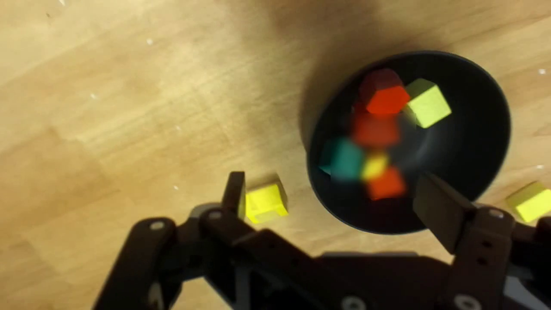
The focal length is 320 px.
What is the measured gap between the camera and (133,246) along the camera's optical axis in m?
0.096

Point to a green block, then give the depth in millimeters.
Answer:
[346,159], 302 millimeters

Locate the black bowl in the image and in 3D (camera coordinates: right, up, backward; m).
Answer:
(469, 142), at (0.180, 0.014, -0.295)

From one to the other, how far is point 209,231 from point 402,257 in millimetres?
62

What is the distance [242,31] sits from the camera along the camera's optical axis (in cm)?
29.4

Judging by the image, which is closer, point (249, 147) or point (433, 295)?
point (433, 295)

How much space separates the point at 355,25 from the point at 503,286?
0.865 ft

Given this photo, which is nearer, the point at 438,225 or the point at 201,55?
the point at 438,225

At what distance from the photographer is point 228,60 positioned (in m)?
0.305

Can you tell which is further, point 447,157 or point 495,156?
point 447,157

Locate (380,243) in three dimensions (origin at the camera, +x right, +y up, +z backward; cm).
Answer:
(12.8, -10.6, -39.1)

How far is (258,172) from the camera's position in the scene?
354 mm

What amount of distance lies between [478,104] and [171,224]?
0.277m

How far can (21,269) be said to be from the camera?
1.368ft

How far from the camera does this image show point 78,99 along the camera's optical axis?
32.2 cm

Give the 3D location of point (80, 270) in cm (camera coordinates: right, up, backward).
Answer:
(-25.9, -15.0, -41.7)

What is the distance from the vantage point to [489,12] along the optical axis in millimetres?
284

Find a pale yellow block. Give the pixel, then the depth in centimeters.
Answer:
(430, 106), 27.5 centimeters

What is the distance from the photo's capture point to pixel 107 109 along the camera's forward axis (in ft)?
1.071

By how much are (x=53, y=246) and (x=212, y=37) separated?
0.334 meters
